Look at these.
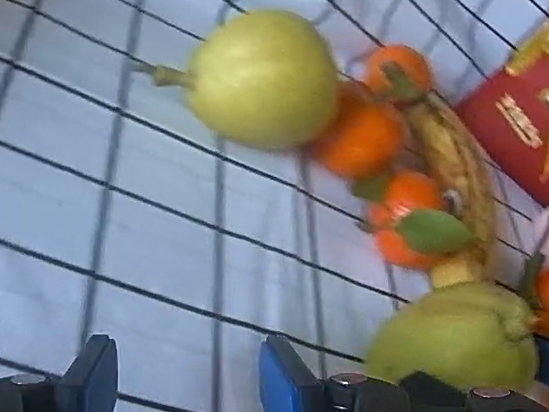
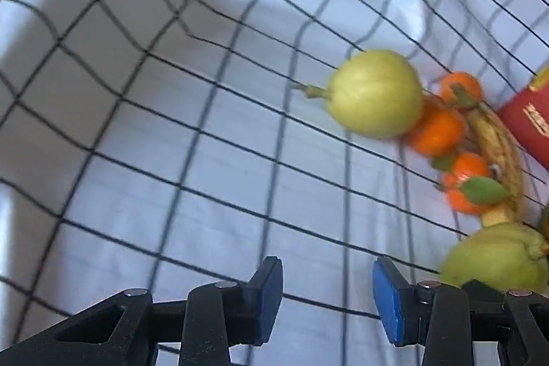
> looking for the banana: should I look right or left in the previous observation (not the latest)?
right
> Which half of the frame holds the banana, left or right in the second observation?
right
